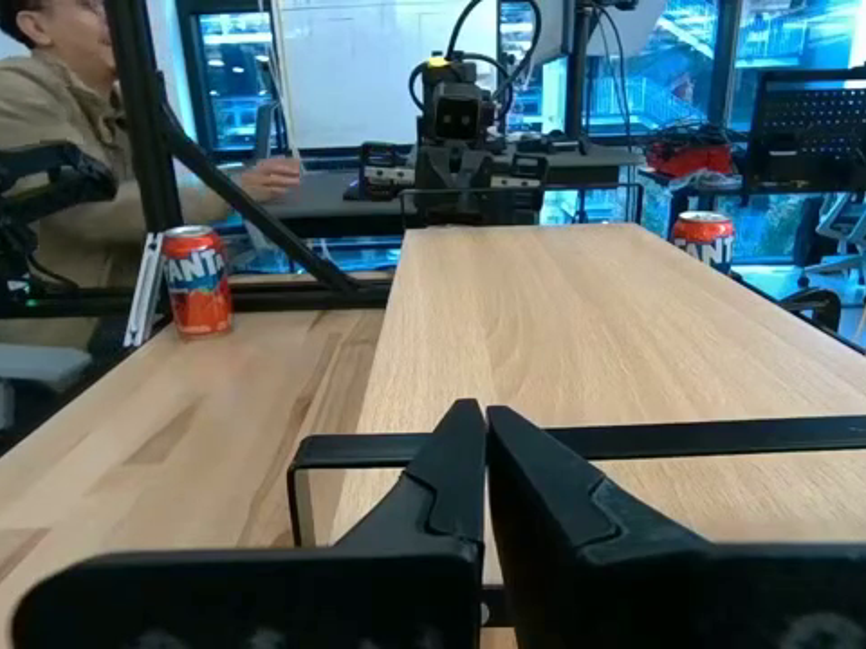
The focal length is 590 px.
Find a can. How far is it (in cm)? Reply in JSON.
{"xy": [704, 228], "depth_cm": 65.4}
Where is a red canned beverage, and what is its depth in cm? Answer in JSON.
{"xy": [195, 264], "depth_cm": 67.2}
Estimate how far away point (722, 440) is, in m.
0.155
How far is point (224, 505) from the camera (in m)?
0.388
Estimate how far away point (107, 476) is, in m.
0.423
